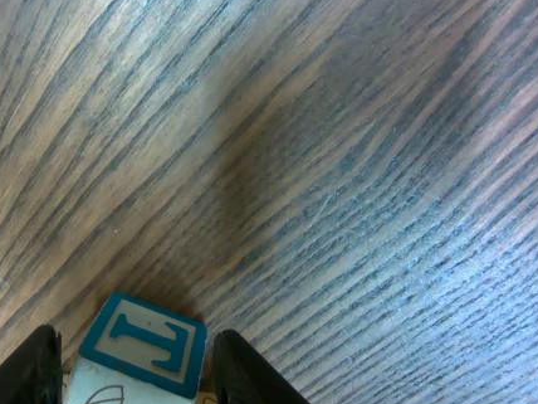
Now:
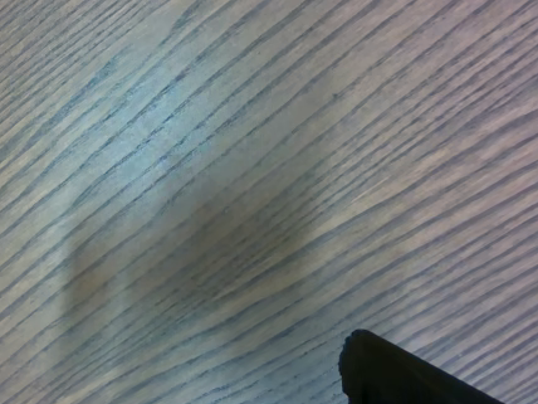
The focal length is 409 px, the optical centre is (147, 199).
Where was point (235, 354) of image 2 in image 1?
out of view
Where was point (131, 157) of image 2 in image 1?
out of view
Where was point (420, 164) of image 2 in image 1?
out of view
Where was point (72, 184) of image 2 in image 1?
out of view
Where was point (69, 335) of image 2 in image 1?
out of view
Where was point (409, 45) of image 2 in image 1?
out of view
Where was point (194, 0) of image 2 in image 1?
out of view
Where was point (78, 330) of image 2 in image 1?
out of view
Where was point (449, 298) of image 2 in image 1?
out of view
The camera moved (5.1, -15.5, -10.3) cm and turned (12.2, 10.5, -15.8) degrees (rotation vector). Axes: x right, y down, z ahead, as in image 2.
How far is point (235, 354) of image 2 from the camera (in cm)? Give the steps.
Same point in image 1: out of view, so can't triangulate
Depth ≈ 19.2 cm
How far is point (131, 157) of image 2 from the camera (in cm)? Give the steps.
Same point in image 1: out of view, so can't triangulate
Depth ≈ 19.3 cm
